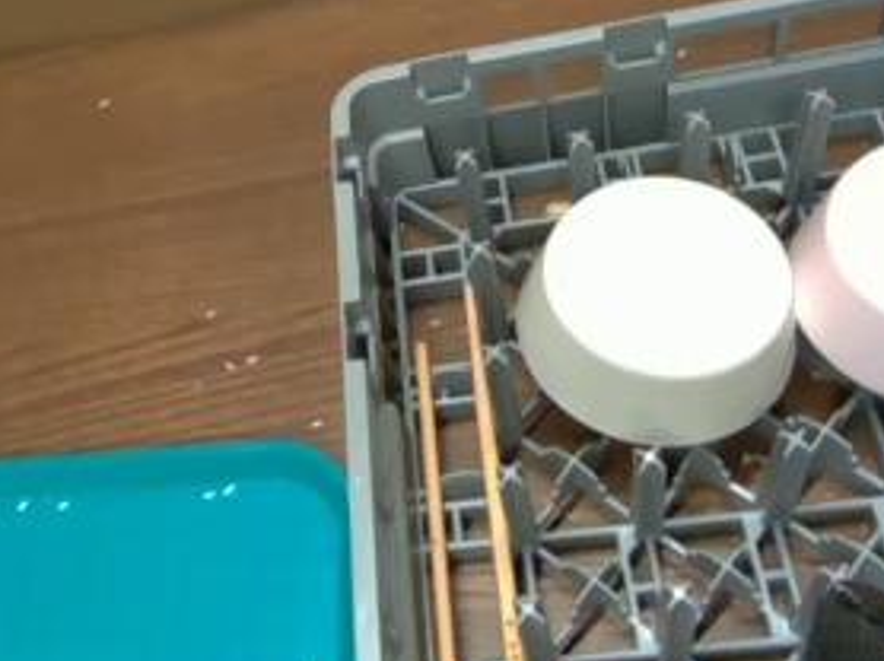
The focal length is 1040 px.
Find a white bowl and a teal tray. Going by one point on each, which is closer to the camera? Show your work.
White bowl: pixel (653, 309), depth ≈ 41.1 cm
Teal tray: pixel (87, 605), depth ≈ 50.4 cm
Compare the depths: 41.1 < 50.4
Closer to the camera: white bowl
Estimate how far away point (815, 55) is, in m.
0.503
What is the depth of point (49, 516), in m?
0.537
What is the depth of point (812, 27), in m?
0.517
